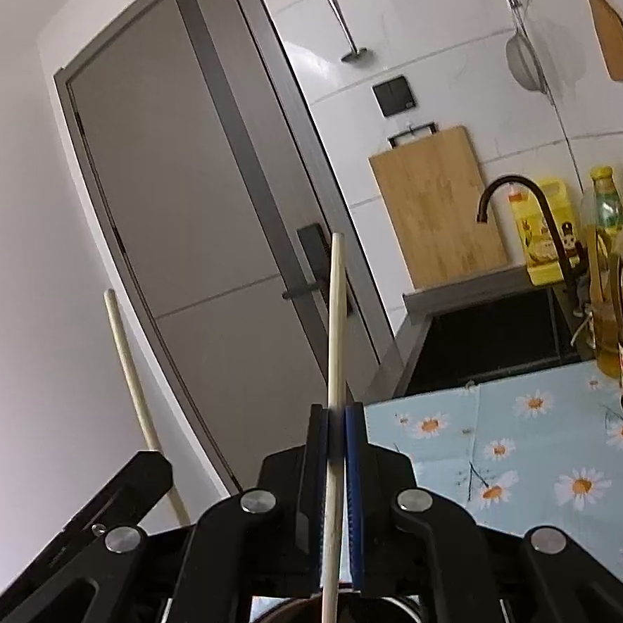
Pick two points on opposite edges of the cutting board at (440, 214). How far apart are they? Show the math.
Real size ≈ 36.5 cm
Opposite edges: (416, 139), (461, 277)
Apparent size = √((461 − 416)² + (277 − 139)²) = 145 px
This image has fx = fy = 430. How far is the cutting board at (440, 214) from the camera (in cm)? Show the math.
Depth = focal length × real size ÷ apparent size = 430 × 36.5 ÷ 145 = 108.2 cm
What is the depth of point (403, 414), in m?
0.658
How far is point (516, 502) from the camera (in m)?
0.390
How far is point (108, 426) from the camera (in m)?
1.364
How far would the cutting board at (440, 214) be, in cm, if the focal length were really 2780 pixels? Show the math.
Depth = focal length × real size ÷ apparent size = 2780 × 36.5 ÷ 145 = 699.8 cm
